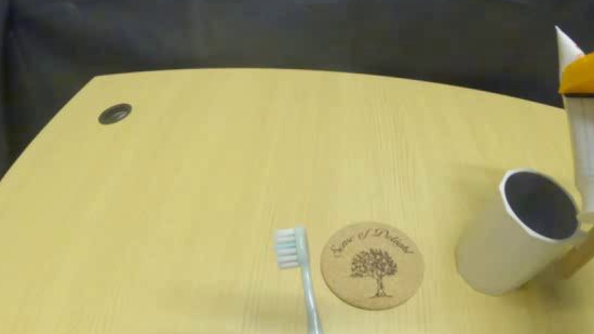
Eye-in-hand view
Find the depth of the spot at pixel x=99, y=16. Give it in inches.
26.8 inches
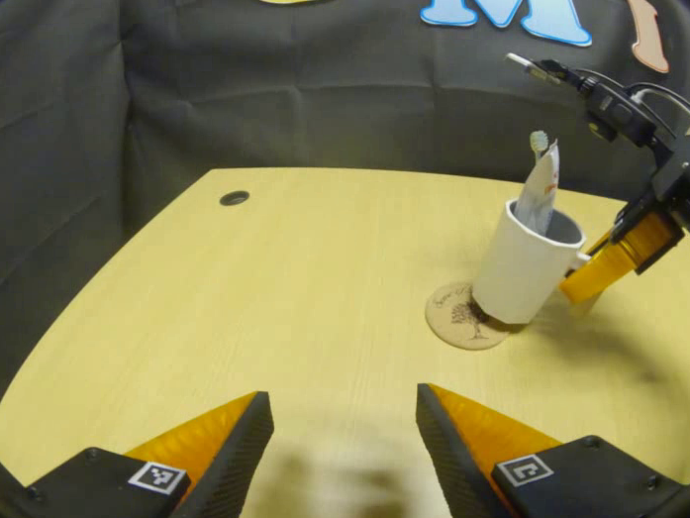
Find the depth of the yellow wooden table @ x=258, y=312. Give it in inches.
14.2 inches
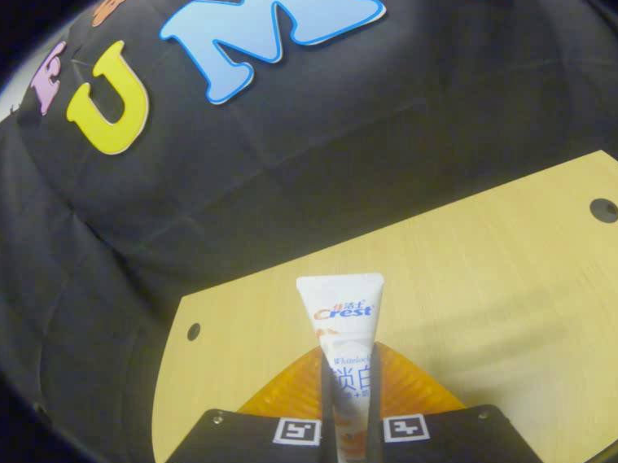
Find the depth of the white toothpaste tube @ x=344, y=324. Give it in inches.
4.8 inches
